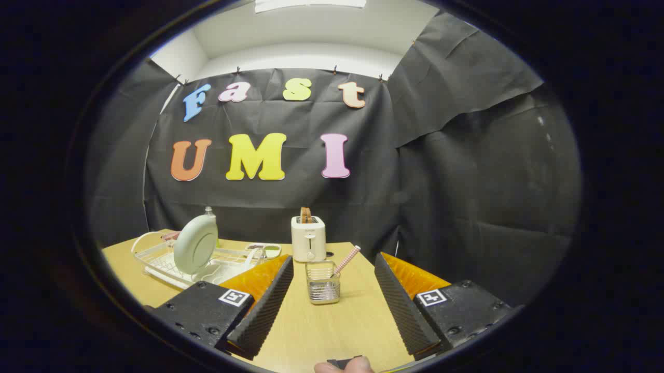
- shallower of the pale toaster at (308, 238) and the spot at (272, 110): the pale toaster at (308, 238)
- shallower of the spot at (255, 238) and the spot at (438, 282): the spot at (438, 282)
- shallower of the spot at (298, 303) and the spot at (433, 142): the spot at (298, 303)
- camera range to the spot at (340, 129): 0.994 metres
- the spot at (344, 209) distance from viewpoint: 0.976 metres
